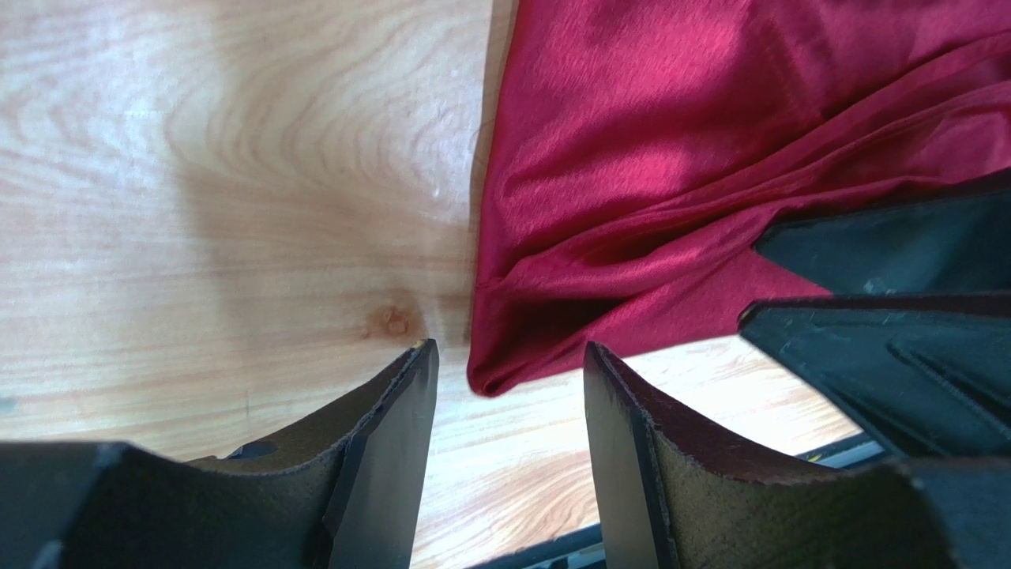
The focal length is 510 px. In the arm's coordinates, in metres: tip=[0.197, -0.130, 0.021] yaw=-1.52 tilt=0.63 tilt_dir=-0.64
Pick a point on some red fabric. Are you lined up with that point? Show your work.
Red fabric: at (704, 117)
Going straight down, the gripper lands at: (493, 336)
Offset right in the image ≈ 0.073 m
Offset up in the image ≈ 0.063 m
Image right, in the arm's axes = (cos(yaw), sin(yaw)) = (cos(-1.52), sin(-1.52)) = (0.051, -0.999)
Image up, in the arm's axes = (-sin(yaw), cos(yaw)) = (0.999, 0.051)
Move = offset right × image right + offset up × image up = 0.073 × (0.051, -0.999) + 0.063 × (0.999, 0.051) = (0.067, -0.070) m
New position = tip + move = (0.197, -0.130) + (0.067, -0.070) = (0.264, -0.200) m
Length of the move = √(0.067² + (-0.070)²) = 0.097 m
Lined up (within 0.02 m)? 0.097 ≥ 0.02, so no
